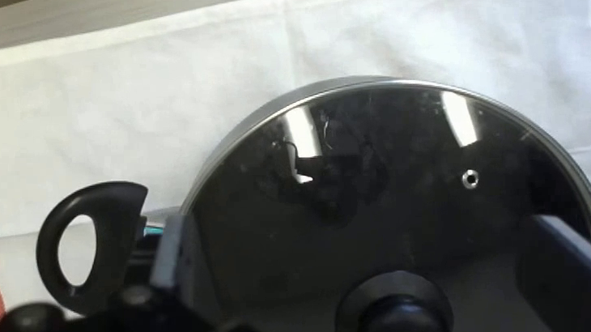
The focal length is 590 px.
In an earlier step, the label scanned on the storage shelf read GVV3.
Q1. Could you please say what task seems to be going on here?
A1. Possibly handling a pot's lid

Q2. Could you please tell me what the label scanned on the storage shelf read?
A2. The label on the storage shelf read GVV3.

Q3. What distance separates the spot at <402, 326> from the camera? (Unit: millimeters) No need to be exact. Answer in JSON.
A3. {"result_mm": 301}

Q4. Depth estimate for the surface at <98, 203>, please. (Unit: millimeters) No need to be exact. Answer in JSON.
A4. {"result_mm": 333}

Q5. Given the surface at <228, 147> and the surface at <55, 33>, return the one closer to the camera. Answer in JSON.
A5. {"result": "surface at <228, 147>"}

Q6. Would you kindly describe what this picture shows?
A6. A dark pot with a glass lid and a black side handle sits on a white cloth, with parts of a gripper in view.

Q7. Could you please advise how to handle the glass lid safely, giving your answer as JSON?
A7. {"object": "glass lid", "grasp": "hold it by the central knob", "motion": "lift slowly and keep it level", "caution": "glass can break, so set it down gently"}

